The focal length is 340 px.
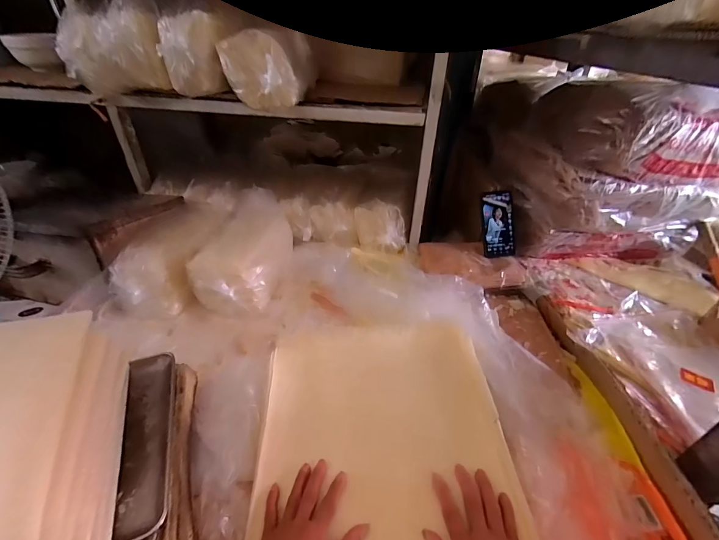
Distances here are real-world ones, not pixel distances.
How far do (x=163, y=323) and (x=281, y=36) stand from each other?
2.015ft

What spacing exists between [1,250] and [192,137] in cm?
71.1

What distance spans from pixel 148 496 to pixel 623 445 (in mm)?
629

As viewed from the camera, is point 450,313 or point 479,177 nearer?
point 450,313

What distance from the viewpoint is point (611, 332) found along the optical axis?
60.7 centimetres

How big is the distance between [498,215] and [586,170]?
190mm

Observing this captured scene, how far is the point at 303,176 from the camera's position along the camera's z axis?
1.03 metres

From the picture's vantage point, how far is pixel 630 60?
0.52 meters

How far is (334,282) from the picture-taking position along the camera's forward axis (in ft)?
2.44

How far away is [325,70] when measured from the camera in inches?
37.34

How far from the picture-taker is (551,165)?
75.1 centimetres

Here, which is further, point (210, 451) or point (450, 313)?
point (450, 313)

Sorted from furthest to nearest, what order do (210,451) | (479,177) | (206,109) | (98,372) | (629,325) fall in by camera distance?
(479,177), (206,109), (629,325), (210,451), (98,372)

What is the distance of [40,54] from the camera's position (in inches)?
35.50

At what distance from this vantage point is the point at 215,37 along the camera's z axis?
0.63m

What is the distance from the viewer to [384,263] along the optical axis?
2.661 ft

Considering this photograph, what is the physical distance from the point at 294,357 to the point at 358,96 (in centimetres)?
77.7

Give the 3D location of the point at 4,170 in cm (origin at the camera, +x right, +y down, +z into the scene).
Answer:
(-115.6, -32.5, 111.1)

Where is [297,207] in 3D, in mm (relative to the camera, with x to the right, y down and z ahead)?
(-159, -161, 876)

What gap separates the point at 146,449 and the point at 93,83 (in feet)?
2.37

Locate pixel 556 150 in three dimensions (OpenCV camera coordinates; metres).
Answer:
(0.445, -0.269, 0.770)

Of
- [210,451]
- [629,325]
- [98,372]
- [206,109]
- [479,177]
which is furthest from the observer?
[479,177]

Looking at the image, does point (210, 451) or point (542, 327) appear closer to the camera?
point (210, 451)
